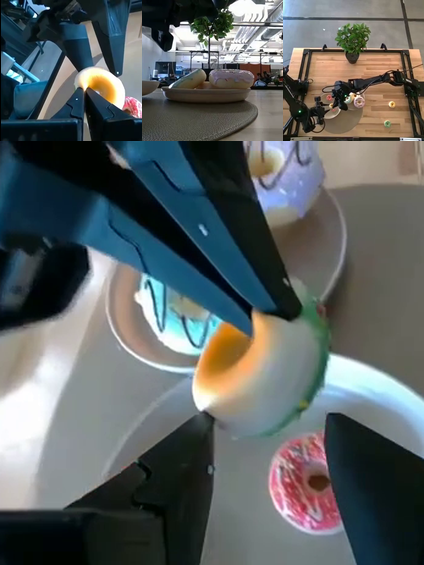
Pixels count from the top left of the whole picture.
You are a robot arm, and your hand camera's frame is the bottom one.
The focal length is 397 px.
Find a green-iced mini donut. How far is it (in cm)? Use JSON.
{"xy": [263, 373], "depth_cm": 9.8}
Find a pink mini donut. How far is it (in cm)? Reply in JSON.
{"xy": [306, 483], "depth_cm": 19.4}
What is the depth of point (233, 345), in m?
0.115
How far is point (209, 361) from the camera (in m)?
0.115
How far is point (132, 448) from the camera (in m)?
0.236
